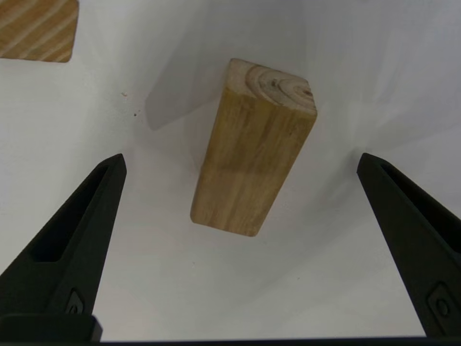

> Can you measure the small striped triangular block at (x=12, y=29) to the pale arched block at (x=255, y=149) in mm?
Just about 89 millimeters.
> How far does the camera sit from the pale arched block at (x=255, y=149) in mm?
That's 102 millimeters.
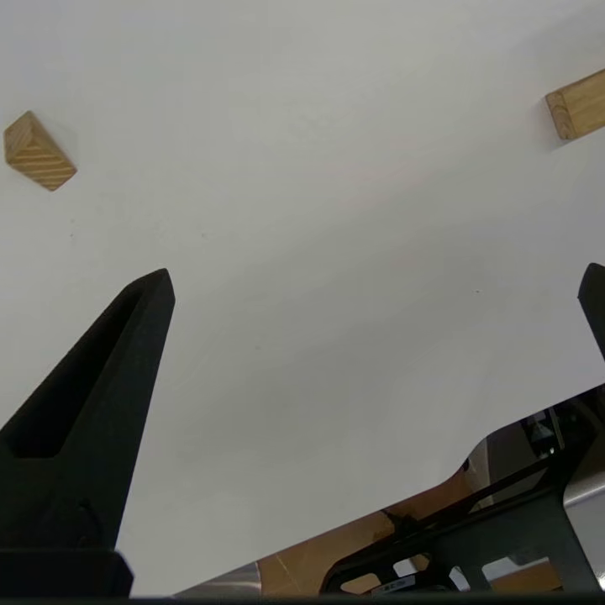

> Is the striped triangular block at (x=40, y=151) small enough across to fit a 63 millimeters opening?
Yes.
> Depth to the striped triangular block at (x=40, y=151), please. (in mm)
I'd say 345 millimeters.
